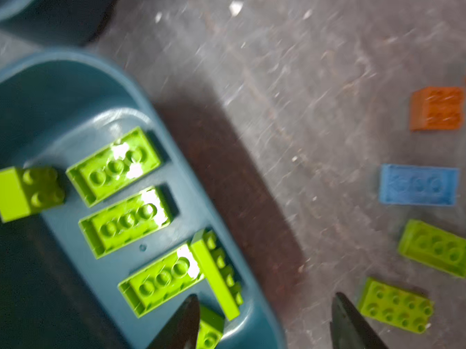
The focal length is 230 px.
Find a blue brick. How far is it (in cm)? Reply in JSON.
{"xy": [416, 186], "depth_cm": 20.6}
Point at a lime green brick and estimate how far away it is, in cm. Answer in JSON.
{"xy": [428, 245], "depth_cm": 20.8}
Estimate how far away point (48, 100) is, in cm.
15.2
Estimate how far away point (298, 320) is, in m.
0.22
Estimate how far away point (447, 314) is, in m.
0.23
